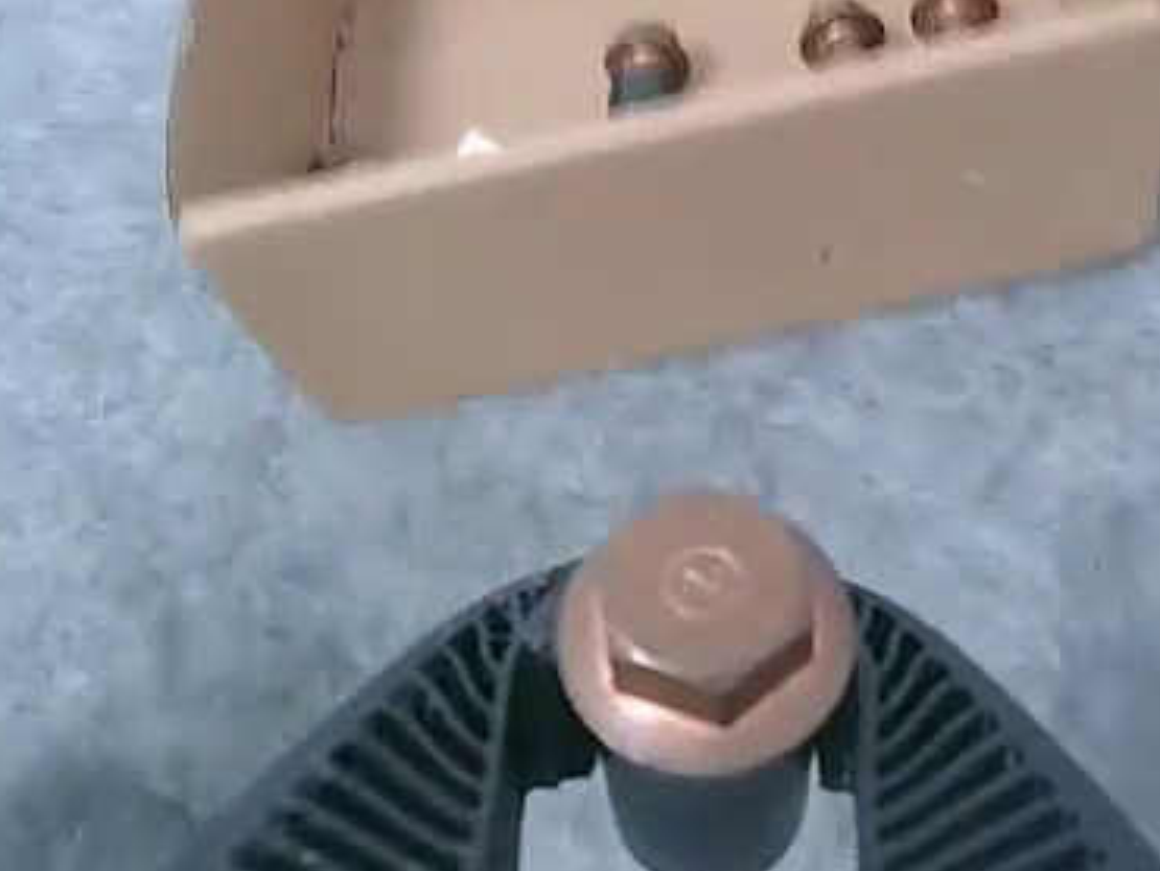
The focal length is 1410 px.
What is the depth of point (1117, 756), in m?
0.245
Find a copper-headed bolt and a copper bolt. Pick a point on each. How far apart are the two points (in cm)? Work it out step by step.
Copper-headed bolt: at (644, 57), depth ≈ 33.7 cm
Copper bolt: at (957, 1), depth ≈ 33.0 cm
Difference across the image ≈ 7.5 cm
Depth difference = 33.7 - 33.0 = 0.7 cm
Distance = √(difference across the image² + depth difference²) = √(7.5² + 0.7²) = 7.5 cm
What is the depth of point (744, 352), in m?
0.306
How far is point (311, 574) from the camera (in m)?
0.292
